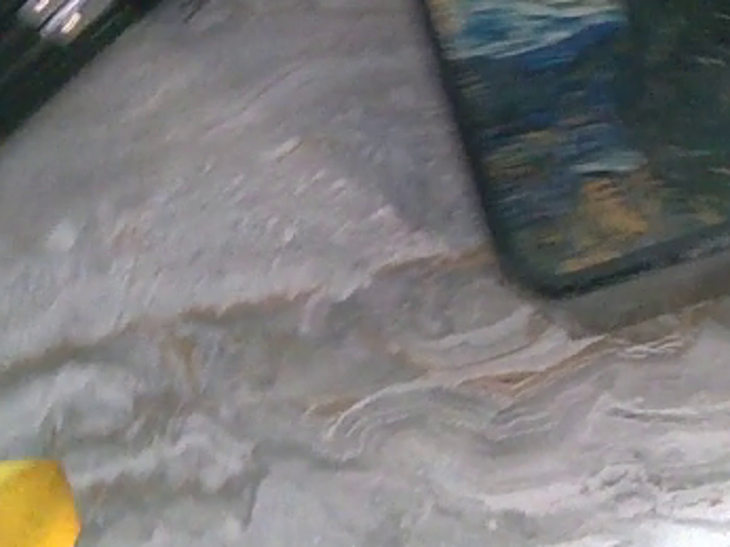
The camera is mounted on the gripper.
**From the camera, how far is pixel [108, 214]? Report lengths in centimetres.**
~29.3 centimetres

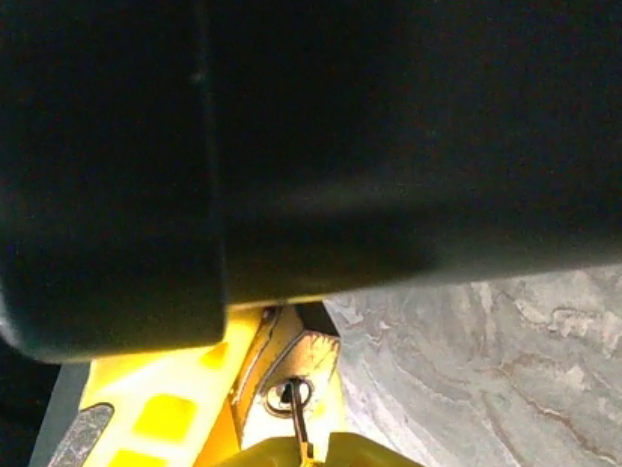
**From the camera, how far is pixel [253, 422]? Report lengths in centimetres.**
~11.5 centimetres

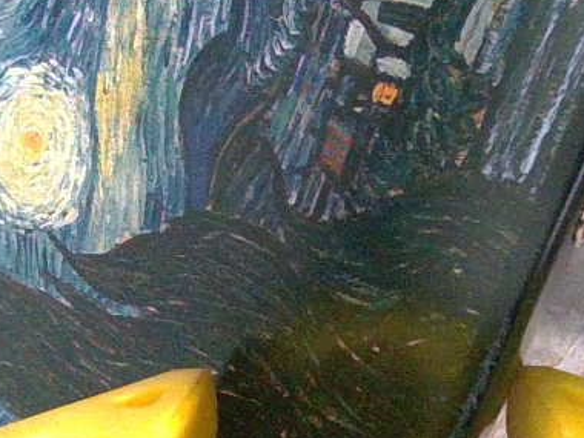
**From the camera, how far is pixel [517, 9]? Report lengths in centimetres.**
~6.7 centimetres

